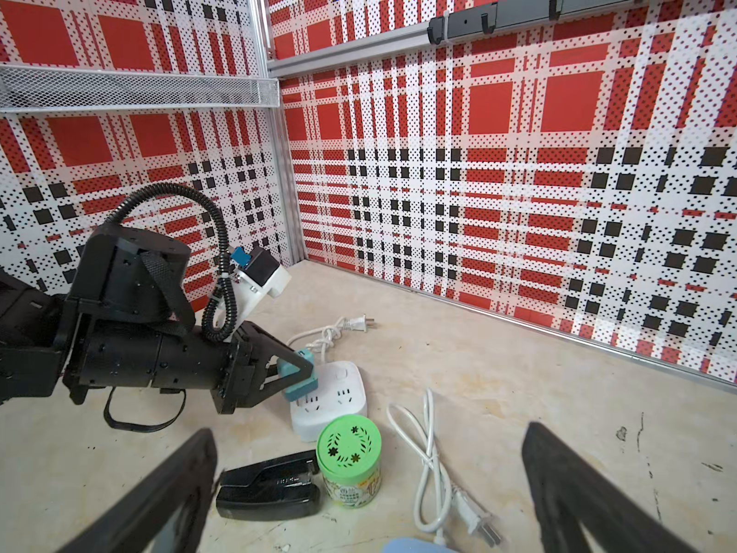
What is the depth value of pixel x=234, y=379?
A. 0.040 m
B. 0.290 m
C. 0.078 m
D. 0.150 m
B
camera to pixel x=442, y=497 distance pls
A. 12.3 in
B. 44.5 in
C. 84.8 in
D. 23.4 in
A
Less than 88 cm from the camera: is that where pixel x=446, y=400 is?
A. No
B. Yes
B
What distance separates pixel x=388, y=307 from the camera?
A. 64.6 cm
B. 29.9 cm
A
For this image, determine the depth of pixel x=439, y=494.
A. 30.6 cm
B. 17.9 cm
A
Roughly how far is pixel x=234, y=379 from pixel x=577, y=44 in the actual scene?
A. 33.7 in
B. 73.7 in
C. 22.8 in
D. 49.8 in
C
